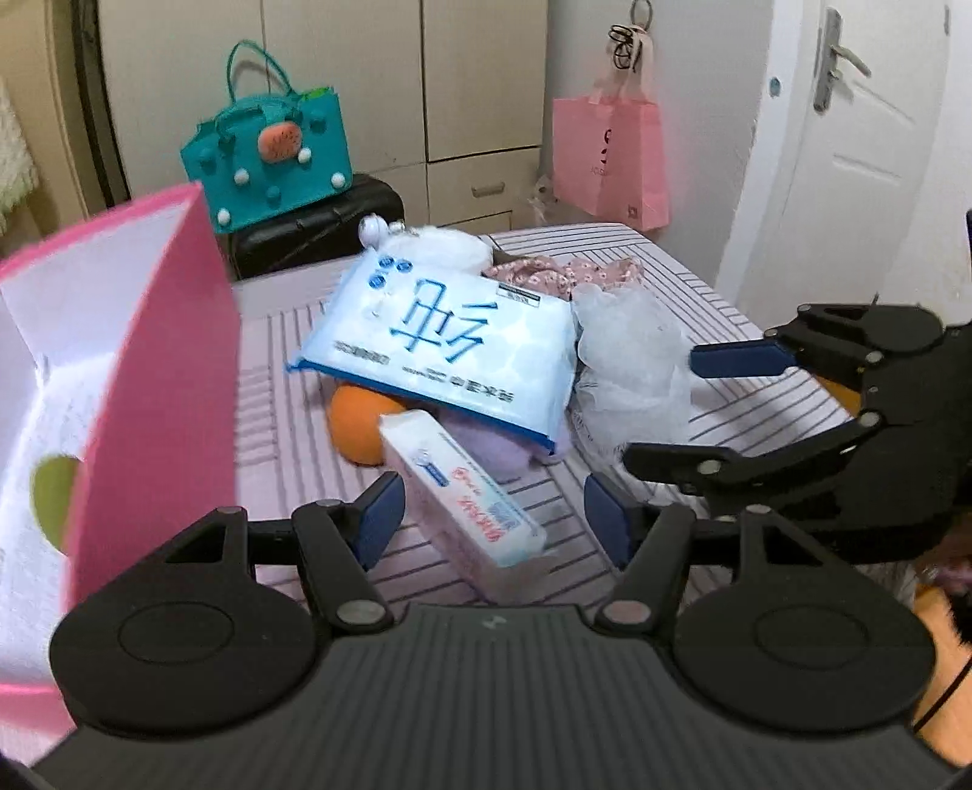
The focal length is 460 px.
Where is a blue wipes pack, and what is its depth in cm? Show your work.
Pixel: (449, 346)
Opposite edges: (328, 303), (573, 379)
Apparent span = √((573 − 328)² + (379 − 303)²) = 257 px
Actual span ≈ 12.2 cm
Distance from the camera = focal length × actual span ÷ apparent span = 460 × 12.2 ÷ 257 = 21.8 cm
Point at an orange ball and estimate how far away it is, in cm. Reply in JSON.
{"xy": [358, 425], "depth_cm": 19.7}
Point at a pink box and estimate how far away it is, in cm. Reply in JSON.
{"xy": [152, 389], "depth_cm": 12.6}
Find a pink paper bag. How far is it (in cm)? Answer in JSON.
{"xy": [607, 158], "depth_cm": 85.3}
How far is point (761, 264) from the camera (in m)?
0.80
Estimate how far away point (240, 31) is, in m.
0.60
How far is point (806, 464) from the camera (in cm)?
12.1
